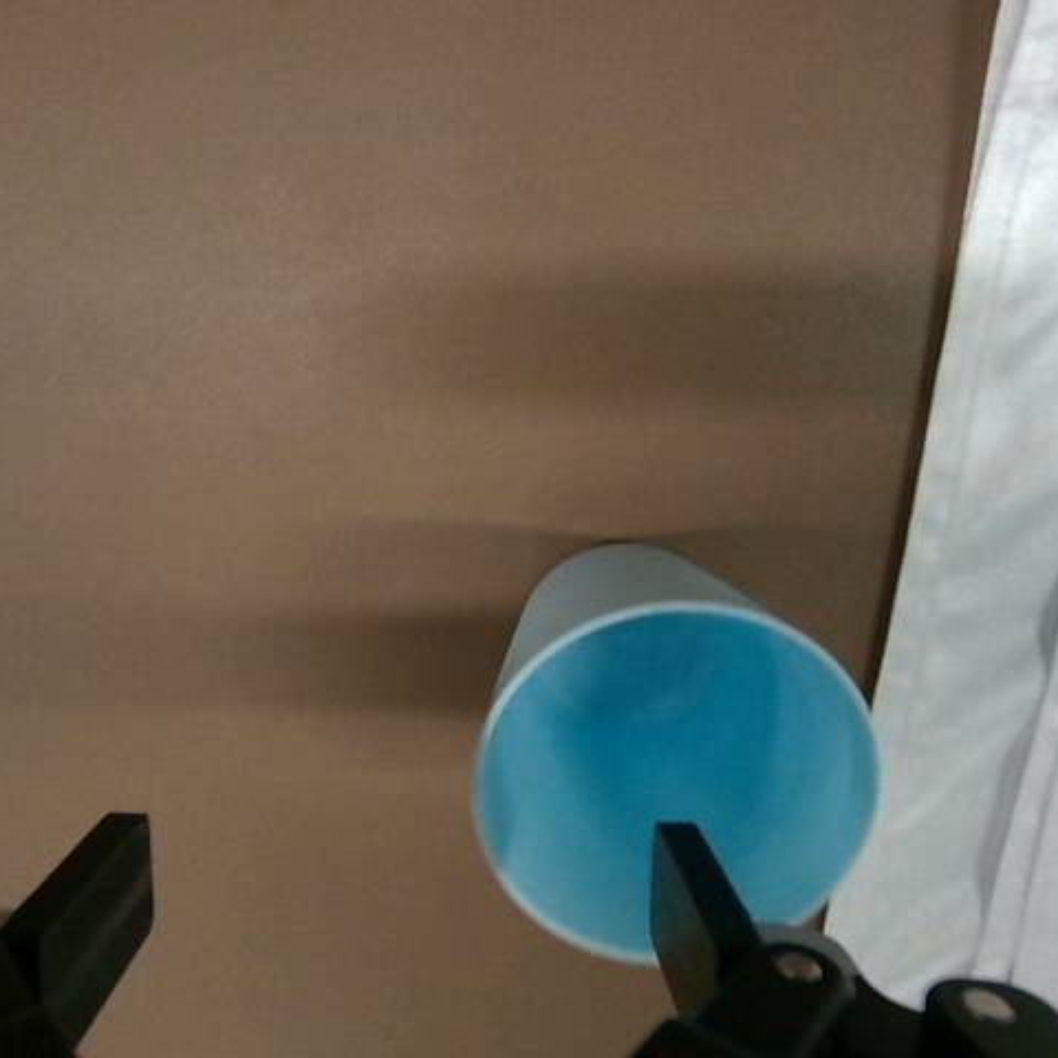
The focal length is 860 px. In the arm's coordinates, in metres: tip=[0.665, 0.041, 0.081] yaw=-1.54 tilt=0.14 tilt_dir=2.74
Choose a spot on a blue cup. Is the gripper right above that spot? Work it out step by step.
Blue cup: at (653, 699)
Where the gripper would land: (438, 688)
Gap right in the picture: about 0.062 m
Gap up in the picture: about -0.003 m
Picture right, in the arm's axes = (cos(yaw), sin(yaw)) = (cos(-1.54), sin(-1.54)) = (0.031, -1.000)
Picture up, in the arm's axes = (-sin(yaw), cos(yaw)) = (1.000, 0.031)
Move = gap right * picture right + gap up * picture up = 0.062 * (0.031, -1.000) + (-0.003) * (1.000, 0.031) = (-0.001, -0.062) m
New position = tip + move = (0.665, 0.041) + (-0.001, -0.062) = (0.664, -0.021) m
Distance to move = sqrt((-0.001)^2 + (-0.062)^2) = 0.062 m
Lined up (within 0.02 m)? 0.062 >= 0.02, so no
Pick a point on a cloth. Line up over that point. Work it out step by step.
Cloth: at (1006, 869)
Where the gripper would land: (438, 688)
Gap right in the picture: about 0.166 m
Gap up in the picture: about -0.056 m
Picture right, in the arm's axes = (cos(yaw), sin(yaw)) = (cos(-1.54), sin(-1.54)) = (0.031, -1.000)
Picture up, in the arm's axes = (-sin(yaw), cos(yaw)) = (1.000, 0.031)
Move = gap right * picture right + gap up * picture up = 0.166 * (0.031, -1.000) + (-0.056) * (1.000, 0.031) = (-0.051, -0.168) m
New position = tip + move = (0.665, 0.041) + (-0.051, -0.168) = (0.614, -0.127) m
Distance to move = sqrt((-0.051)^2 + (-0.168)^2) = 0.176 m
Lined up before the move (within 0.02 m)? 0.176 >= 0.02, so no
